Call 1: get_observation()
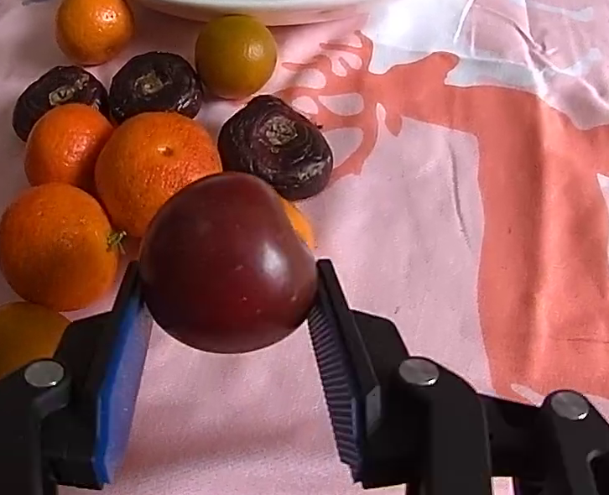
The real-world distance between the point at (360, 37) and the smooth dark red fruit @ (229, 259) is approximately 177 mm.
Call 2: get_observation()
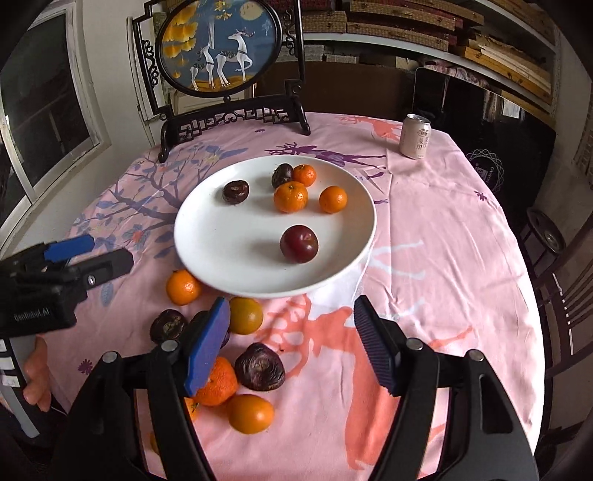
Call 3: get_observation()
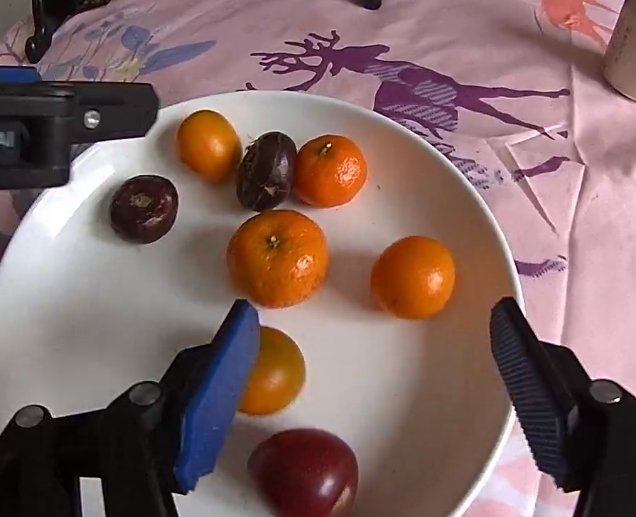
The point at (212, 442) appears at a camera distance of 85 mm.
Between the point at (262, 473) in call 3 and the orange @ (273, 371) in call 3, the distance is 41 mm.
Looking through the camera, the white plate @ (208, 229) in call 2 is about 293 mm away.
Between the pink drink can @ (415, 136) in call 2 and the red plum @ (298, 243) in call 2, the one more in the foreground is the red plum.
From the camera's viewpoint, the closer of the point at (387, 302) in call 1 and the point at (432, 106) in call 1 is the point at (387, 302) in call 1.
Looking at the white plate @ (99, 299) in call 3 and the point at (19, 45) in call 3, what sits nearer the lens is the white plate @ (99, 299) in call 3.
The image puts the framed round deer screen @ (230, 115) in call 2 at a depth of 518 mm.
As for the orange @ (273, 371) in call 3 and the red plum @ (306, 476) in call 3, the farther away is the orange.
